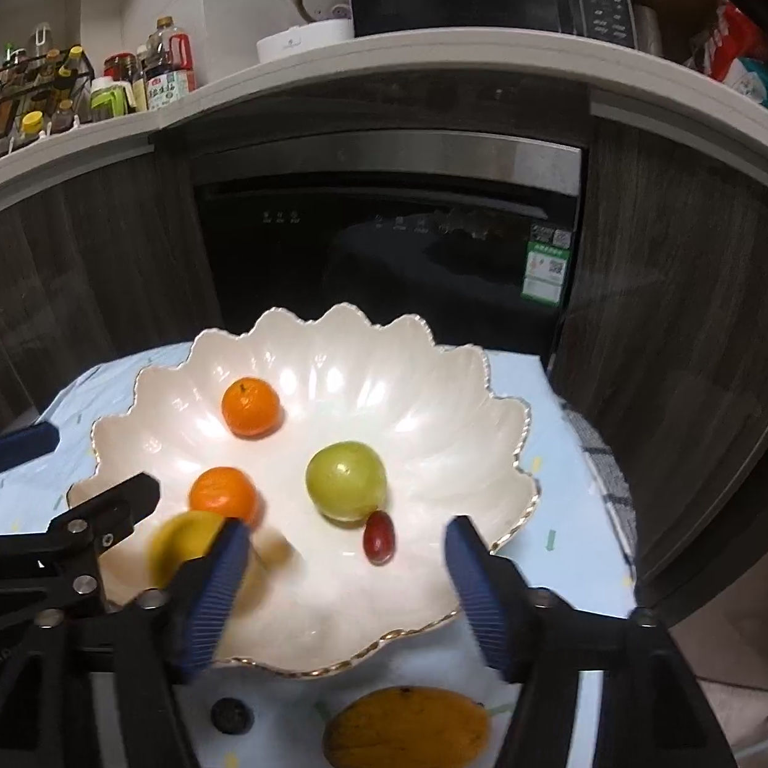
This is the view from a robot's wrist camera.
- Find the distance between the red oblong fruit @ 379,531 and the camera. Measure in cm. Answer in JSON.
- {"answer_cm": 21.4}
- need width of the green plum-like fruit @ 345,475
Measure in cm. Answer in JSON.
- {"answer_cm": 4.7}
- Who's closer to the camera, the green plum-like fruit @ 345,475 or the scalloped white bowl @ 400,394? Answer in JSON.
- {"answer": "green plum-like fruit"}
